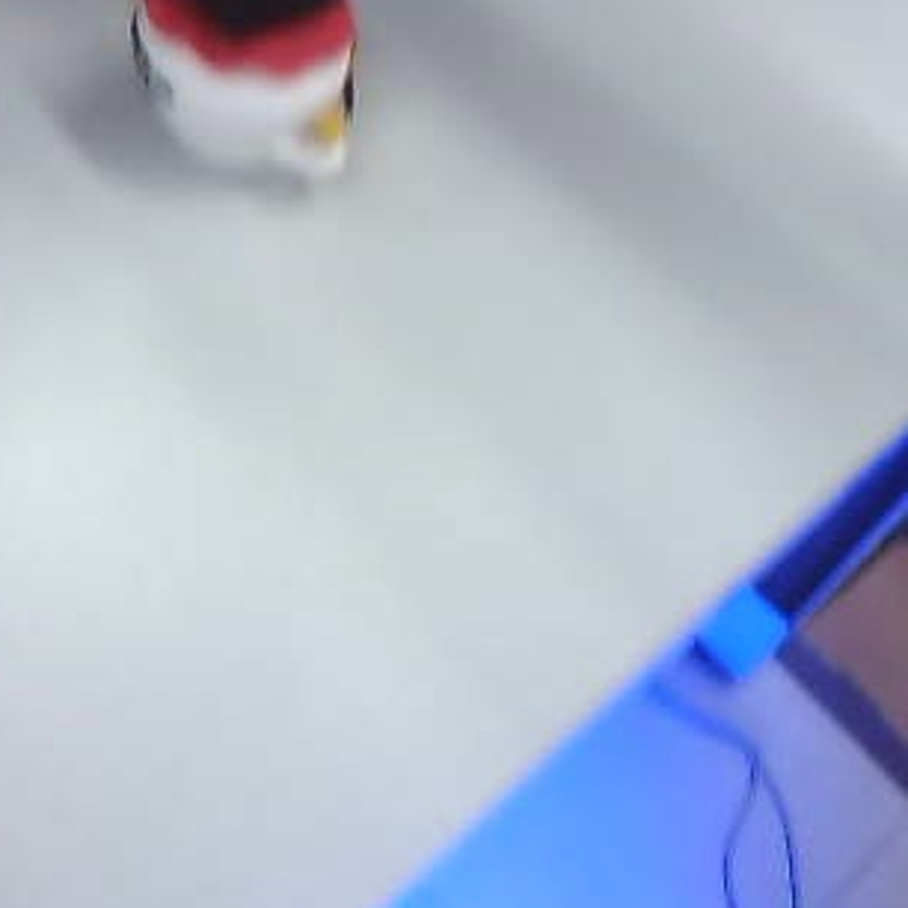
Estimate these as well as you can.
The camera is 255 millimetres above the table.
